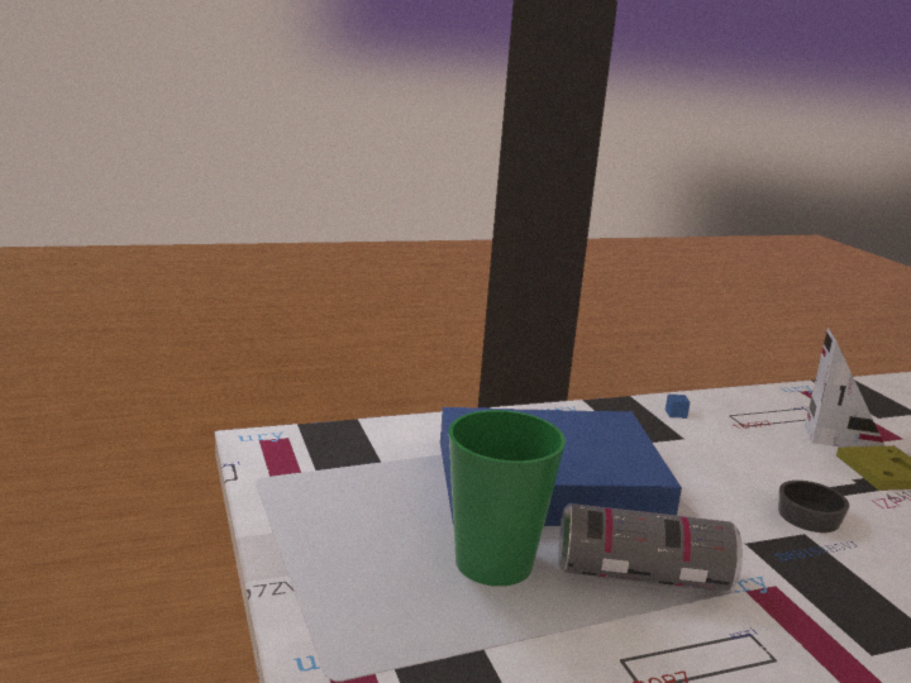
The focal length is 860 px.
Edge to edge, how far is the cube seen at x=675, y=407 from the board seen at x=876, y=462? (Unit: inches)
6.2 in.
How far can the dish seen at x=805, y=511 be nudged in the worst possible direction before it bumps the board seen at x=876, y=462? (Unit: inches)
3.1 in.
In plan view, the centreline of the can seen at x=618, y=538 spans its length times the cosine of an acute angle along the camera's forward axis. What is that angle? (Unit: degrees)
86 deg.
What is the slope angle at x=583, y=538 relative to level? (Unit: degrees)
56 deg.
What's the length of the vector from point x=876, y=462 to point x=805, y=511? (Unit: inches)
6.8 in.
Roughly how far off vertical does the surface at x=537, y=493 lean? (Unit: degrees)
7 deg.
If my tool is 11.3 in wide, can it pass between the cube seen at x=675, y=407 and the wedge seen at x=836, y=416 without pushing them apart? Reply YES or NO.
NO.
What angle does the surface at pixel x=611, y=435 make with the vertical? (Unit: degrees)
90 deg.
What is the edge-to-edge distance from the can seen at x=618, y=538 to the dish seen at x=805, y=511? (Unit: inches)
4.4 in.
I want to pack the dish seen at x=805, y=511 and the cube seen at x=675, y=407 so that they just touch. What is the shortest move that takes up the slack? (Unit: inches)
7.0 in.
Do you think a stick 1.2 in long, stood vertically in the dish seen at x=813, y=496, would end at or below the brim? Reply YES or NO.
NO.
